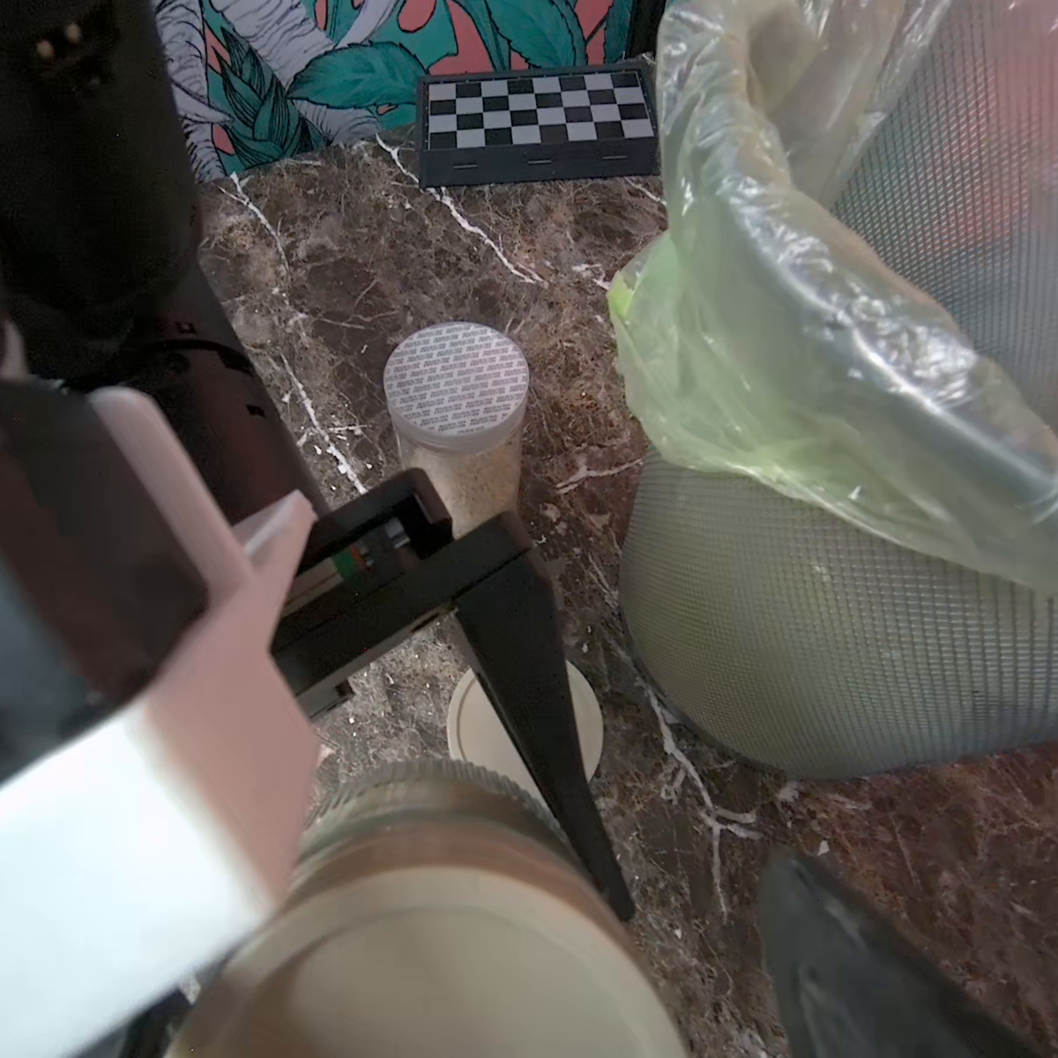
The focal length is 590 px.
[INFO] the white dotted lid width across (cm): 8
